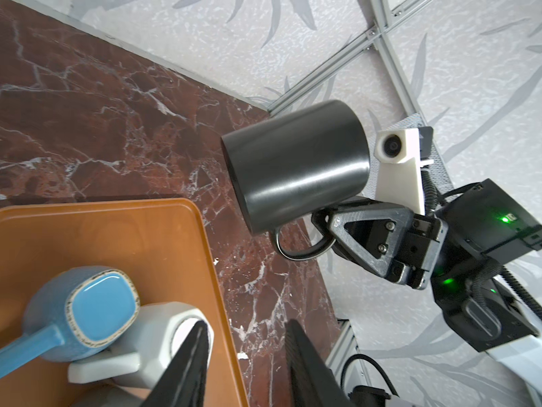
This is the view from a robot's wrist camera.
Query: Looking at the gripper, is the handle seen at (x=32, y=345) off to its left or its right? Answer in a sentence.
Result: For the handle seen at (x=32, y=345), it's left.
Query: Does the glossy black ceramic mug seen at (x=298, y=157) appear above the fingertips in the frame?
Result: Yes.
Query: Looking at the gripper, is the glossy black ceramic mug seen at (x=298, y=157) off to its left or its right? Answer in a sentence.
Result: For the glossy black ceramic mug, it's right.
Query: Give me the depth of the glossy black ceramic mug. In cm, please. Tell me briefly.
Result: Estimated at 16.4 cm.
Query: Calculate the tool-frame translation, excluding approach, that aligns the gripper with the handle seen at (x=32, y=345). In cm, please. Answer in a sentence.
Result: Move the gripper 15.5 cm left and 7.3 cm down.
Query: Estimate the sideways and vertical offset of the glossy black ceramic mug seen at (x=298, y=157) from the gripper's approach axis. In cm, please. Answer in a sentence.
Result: It's 4.0 cm right and 4.1 cm up.
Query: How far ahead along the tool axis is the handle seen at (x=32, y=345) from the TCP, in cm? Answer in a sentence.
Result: It's 4.5 cm.
